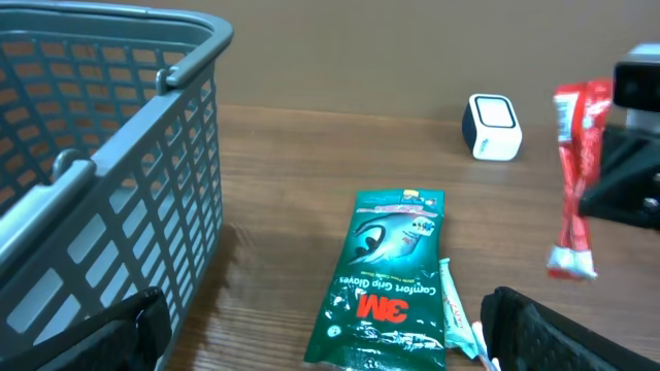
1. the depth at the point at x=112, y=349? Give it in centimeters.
Along the camera's viewing axis, the point at x=112, y=349 is 7.2 cm out.
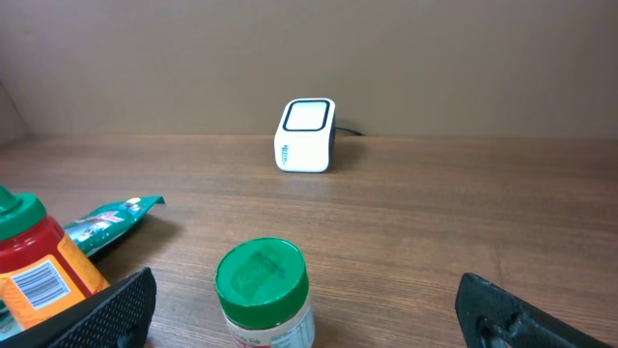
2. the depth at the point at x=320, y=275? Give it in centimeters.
Along the camera's viewing axis, the point at x=320, y=275 is 32.6 cm out.
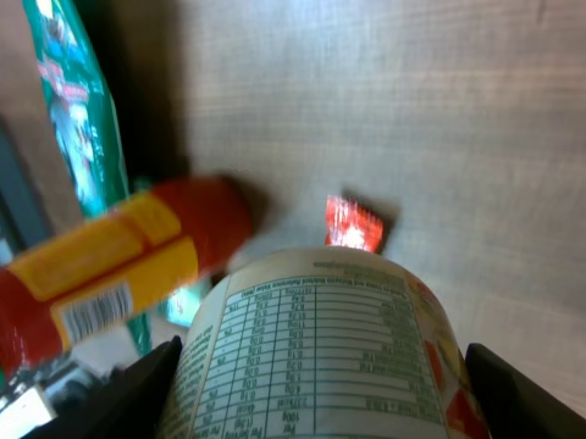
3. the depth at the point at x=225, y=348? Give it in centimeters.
Along the camera's viewing axis, the point at x=225, y=348 is 7.5 cm out.
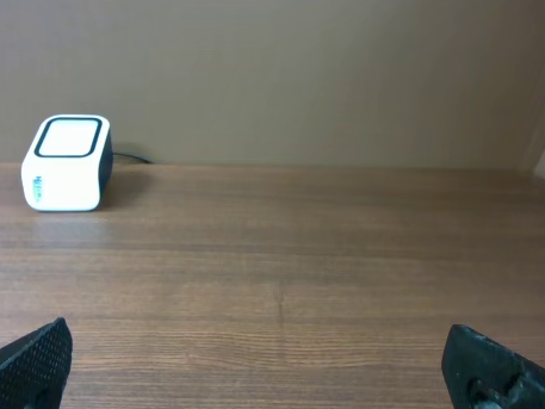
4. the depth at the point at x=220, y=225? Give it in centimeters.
Along the camera's viewing axis, the point at x=220, y=225 is 47.4 cm out.
